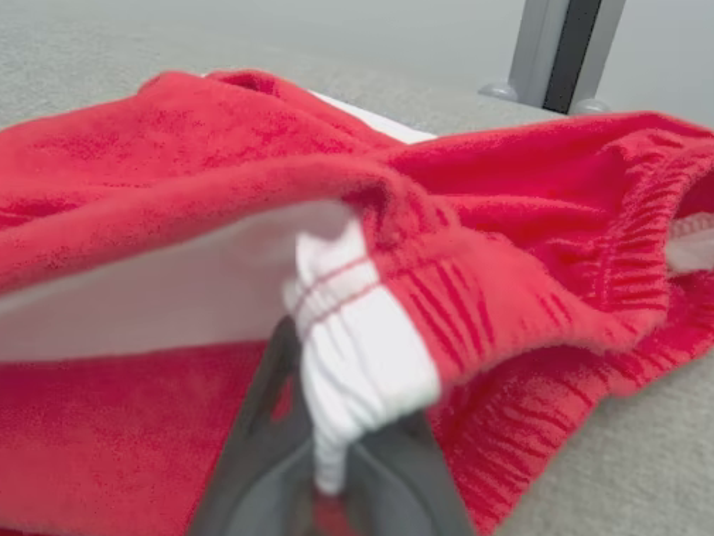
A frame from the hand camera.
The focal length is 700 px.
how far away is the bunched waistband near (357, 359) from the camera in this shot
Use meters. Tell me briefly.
0.079 m from the camera.
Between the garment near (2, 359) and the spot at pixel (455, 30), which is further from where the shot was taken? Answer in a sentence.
The spot at pixel (455, 30) is more distant.
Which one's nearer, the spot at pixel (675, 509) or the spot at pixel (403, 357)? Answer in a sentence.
It's the spot at pixel (403, 357).
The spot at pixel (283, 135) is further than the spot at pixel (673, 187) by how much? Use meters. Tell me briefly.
Looks like 0.026 m.
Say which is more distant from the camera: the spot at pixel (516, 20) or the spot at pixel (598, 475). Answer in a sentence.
I think the spot at pixel (516, 20).
